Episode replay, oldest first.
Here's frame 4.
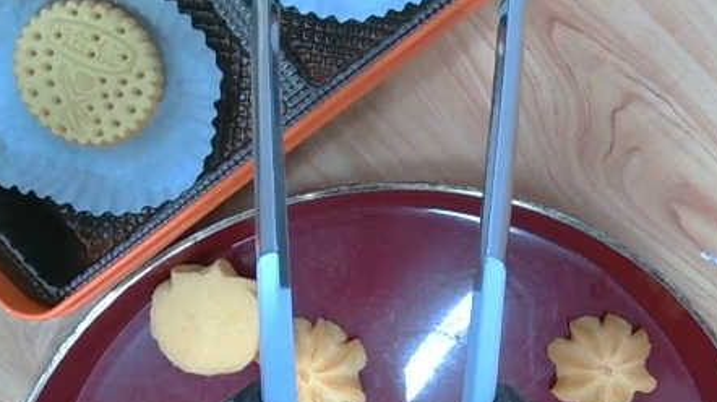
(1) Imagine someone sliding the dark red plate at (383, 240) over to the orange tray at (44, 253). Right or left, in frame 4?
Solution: left
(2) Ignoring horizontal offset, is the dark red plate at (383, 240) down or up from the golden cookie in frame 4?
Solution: down
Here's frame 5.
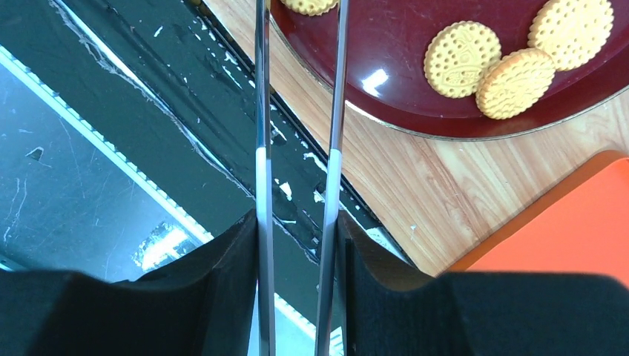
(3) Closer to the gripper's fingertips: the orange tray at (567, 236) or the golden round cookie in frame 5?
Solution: golden round cookie
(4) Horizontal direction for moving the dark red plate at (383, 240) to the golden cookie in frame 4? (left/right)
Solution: left
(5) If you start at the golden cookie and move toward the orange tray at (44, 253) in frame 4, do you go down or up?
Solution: down
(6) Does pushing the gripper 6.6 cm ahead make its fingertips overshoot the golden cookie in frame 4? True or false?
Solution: False.
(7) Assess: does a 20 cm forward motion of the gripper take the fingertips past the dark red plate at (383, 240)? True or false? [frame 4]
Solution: True.
